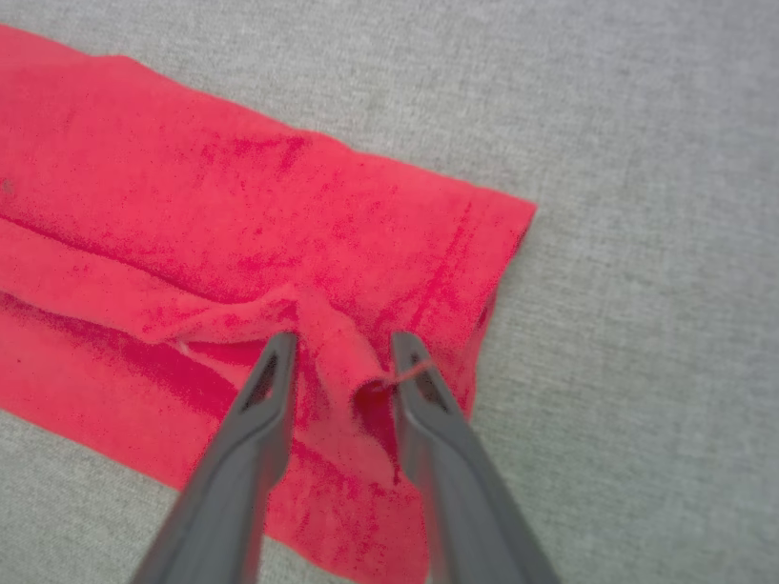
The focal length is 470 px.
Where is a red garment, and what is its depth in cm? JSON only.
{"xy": [47, 225], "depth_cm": 15.9}
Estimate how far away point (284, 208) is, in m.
0.147
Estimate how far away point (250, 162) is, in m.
0.150
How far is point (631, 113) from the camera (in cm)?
14.8
